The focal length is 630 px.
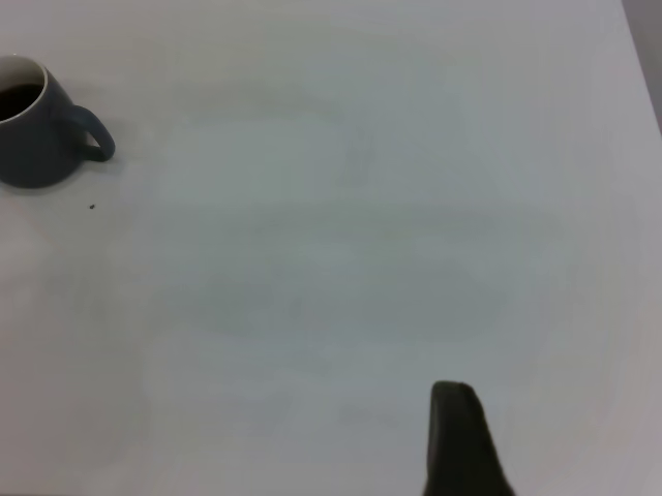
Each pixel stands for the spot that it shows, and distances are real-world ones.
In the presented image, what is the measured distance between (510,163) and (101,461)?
424mm

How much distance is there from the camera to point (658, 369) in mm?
488

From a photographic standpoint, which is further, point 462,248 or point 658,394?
point 462,248

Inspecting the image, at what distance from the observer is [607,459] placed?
455 millimetres

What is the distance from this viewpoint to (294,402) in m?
0.474

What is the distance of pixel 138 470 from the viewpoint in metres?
0.450

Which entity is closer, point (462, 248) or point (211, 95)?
point (462, 248)

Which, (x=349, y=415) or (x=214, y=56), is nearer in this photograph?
(x=349, y=415)

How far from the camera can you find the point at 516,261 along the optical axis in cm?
53.3

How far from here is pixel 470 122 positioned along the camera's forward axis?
0.606 m

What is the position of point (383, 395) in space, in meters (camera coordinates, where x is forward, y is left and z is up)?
(0.477, -0.044, -0.108)

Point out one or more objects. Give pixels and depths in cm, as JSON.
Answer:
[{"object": "cup", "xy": [33, 145], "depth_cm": 52.1}]

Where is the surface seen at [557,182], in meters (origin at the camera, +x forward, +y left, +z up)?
(0.573, -0.209, 0.064)

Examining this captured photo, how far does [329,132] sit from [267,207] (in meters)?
0.101

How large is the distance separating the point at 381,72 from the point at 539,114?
0.524 feet

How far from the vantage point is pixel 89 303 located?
514 millimetres

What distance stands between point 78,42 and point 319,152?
0.285 metres

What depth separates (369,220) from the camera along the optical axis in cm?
55.2
